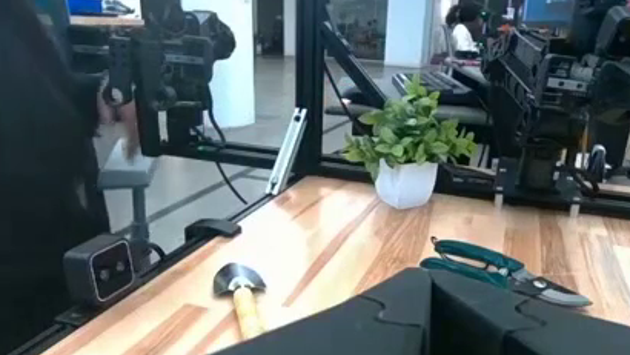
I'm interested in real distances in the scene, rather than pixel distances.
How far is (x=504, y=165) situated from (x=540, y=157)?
106 millimetres

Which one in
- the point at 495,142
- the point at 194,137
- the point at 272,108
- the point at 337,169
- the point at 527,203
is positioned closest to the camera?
the point at 527,203

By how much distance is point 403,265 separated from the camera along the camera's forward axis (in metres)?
0.528

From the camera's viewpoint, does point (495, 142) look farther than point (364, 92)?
Yes

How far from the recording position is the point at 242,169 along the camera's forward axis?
0.872 m

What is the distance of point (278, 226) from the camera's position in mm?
625

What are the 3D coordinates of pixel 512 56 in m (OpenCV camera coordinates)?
(0.318, -0.196, 0.779)

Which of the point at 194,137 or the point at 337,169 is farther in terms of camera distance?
the point at 194,137

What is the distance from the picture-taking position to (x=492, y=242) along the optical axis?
0.586 meters

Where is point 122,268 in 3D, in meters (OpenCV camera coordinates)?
(-0.168, 0.080, 0.459)

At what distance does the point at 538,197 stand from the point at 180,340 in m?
0.531

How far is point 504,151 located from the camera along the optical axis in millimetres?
987

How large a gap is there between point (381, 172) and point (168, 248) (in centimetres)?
28.4

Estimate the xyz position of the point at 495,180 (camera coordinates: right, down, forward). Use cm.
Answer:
(27.7, 0.4, 73.8)

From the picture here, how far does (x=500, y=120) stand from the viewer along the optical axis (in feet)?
3.342

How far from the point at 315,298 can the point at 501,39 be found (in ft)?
1.898

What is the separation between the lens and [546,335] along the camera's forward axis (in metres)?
0.058

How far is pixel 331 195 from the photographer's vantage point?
74.4cm

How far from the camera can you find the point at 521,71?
2.429 feet

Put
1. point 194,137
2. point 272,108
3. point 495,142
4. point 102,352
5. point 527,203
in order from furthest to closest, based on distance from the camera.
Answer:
point 272,108 → point 495,142 → point 194,137 → point 527,203 → point 102,352

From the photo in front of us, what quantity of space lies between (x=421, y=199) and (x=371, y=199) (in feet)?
0.254

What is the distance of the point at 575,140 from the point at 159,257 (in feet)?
1.825

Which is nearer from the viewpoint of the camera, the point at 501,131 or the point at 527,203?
the point at 527,203
